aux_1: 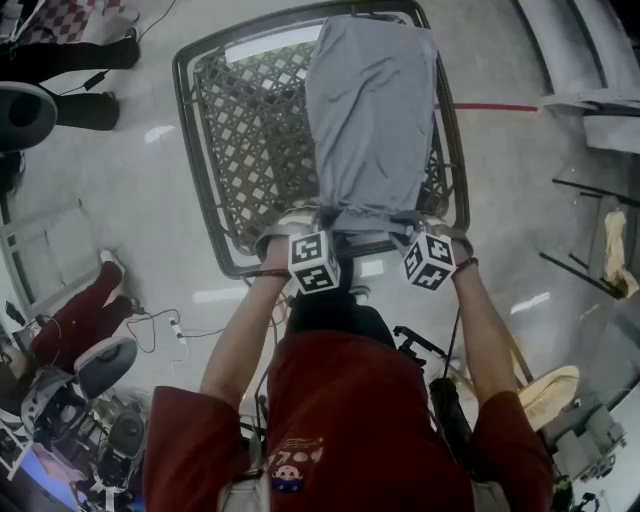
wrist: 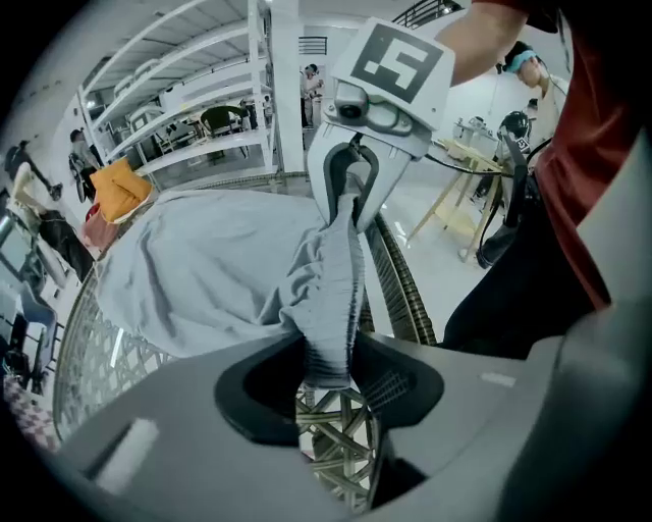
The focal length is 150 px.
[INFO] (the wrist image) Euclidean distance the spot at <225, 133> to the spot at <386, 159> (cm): 232.7
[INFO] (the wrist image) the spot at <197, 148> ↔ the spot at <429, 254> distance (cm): 223.6
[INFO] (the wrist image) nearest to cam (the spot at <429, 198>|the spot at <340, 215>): spot at <340, 215>
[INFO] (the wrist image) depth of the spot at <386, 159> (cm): 11.5
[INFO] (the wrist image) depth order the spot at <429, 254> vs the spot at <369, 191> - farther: spot at <429, 254>
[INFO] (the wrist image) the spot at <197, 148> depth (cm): 98.9
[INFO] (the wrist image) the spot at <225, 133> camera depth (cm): 140.0
